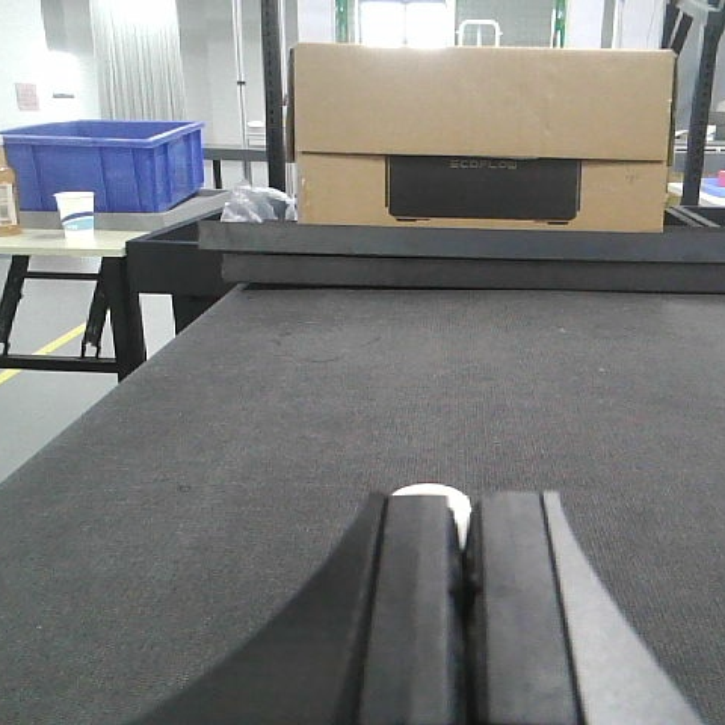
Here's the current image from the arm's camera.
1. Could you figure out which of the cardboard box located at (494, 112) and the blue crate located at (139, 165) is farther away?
the blue crate
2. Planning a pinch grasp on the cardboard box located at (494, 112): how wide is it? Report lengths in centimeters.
21.2 cm
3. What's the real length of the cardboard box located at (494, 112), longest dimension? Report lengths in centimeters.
45.3 cm
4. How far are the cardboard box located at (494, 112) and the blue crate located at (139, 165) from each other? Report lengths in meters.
0.833 m
